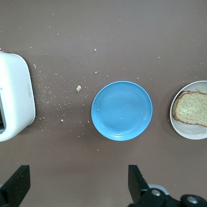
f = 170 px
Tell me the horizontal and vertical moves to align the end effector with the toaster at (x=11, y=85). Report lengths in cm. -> 17.6 centimetres to the left and 8.7 centimetres up.
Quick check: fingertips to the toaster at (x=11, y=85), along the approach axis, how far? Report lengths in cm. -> 23.5 centimetres.
